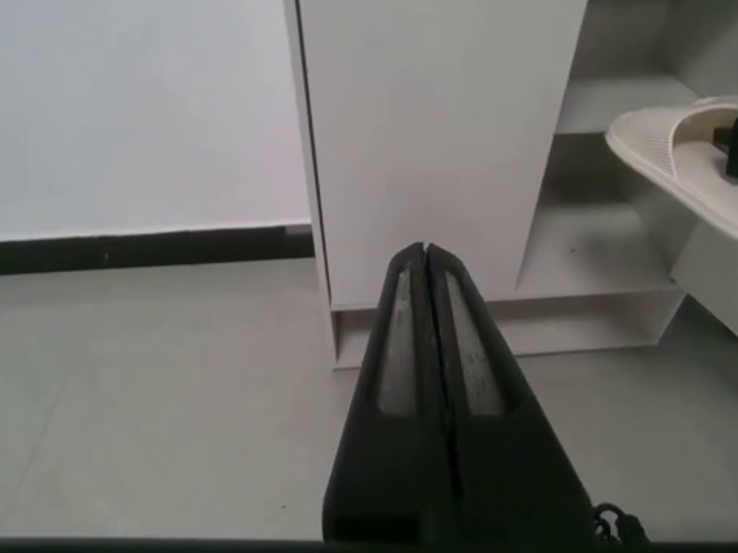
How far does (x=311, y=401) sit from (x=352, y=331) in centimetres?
11.8

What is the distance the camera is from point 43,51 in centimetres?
60.1

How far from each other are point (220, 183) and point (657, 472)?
684 millimetres

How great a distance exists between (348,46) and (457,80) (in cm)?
9.4

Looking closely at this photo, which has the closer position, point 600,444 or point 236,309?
point 600,444

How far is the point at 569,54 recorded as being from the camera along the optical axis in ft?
1.333

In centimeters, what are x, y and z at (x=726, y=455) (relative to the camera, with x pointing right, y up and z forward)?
(43.8, -22.0, 59.5)

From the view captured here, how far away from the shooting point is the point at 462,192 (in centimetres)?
49.2

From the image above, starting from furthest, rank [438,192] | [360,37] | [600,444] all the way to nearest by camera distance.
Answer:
[600,444]
[438,192]
[360,37]

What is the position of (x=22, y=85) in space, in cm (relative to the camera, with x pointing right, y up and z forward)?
(-42.7, 23.5, 62.4)

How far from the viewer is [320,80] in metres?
0.403

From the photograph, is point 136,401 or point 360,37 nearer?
point 360,37

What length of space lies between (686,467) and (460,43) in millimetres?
550

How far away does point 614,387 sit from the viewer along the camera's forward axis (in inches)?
26.08

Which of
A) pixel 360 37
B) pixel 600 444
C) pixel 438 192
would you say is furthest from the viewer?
pixel 600 444

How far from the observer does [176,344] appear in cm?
70.8

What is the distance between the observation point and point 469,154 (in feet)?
1.523

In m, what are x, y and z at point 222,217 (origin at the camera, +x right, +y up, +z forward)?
(-0.223, 0.089, 0.765)

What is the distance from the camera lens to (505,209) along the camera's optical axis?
513mm

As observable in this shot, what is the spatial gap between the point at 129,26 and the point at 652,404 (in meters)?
0.801

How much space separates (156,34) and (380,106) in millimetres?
345

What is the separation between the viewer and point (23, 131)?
660 mm
